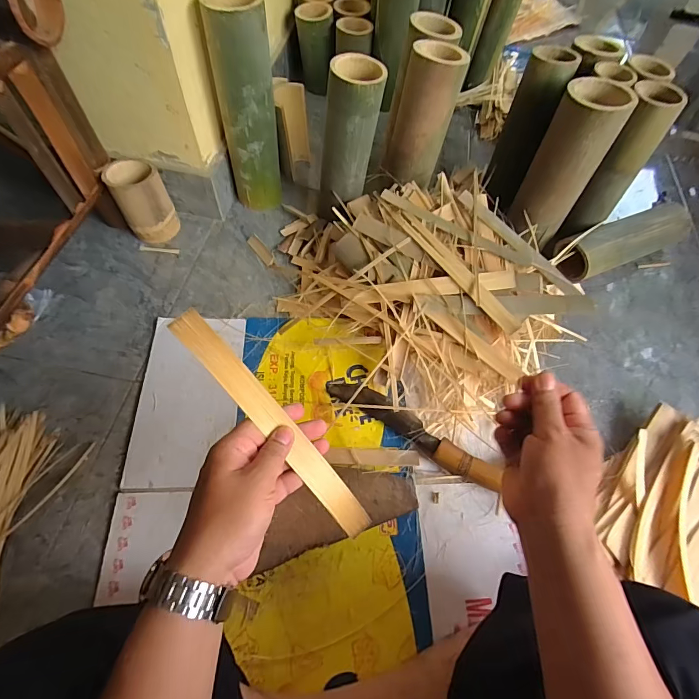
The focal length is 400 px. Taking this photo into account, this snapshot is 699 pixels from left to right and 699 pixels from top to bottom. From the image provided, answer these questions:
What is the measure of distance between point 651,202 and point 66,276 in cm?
124.6

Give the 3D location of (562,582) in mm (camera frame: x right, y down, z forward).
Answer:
(158, 172, 293)

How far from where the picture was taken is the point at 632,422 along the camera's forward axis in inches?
25.11

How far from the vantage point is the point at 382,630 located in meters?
0.475

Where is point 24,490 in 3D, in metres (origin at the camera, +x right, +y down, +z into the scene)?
(-0.429, 0.185, 0.520)

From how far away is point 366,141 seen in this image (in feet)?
2.137

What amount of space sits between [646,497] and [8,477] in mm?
857

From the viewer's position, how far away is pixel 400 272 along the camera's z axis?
2.081ft

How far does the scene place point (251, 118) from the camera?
2.156ft

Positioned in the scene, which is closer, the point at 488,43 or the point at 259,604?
the point at 259,604

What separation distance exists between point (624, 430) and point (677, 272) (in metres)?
0.401

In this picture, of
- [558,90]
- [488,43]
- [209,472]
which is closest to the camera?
[209,472]

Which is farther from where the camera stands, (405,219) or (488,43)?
(488,43)

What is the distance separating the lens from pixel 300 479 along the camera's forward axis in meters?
0.364

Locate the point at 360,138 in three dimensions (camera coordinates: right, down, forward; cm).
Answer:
(1.7, -33.8, 63.3)

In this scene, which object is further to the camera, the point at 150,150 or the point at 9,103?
the point at 150,150

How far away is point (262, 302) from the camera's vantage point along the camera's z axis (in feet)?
2.299

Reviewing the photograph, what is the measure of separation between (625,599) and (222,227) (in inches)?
31.21

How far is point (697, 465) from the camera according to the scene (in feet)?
1.841

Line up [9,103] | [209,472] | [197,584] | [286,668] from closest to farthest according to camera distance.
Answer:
1. [197,584]
2. [209,472]
3. [286,668]
4. [9,103]

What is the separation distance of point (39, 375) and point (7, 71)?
404 mm

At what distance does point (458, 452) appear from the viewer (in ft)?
1.826

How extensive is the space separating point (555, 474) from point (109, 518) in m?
0.529
